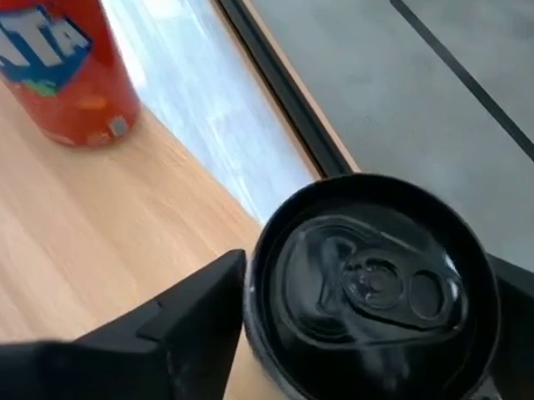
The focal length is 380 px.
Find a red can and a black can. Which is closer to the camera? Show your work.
Red can: at (43, 41), depth ≈ 18.3 cm
Black can: at (370, 296), depth ≈ 8.5 cm
Comparison: 8.5 < 18.3
Closer to the camera: black can
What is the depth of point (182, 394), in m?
0.065
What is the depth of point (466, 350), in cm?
8.3
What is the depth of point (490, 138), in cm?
159.0
